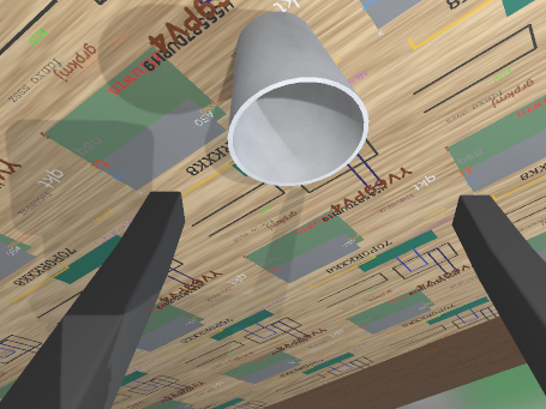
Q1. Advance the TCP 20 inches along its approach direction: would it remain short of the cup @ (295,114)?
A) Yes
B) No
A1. B

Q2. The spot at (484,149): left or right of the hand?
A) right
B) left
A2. A

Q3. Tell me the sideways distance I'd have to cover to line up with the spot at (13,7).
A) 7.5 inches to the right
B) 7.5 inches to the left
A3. B

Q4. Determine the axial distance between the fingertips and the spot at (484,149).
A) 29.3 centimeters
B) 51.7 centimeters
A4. A

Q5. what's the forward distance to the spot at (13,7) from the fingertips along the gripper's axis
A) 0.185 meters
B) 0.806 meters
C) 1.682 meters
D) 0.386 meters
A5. A

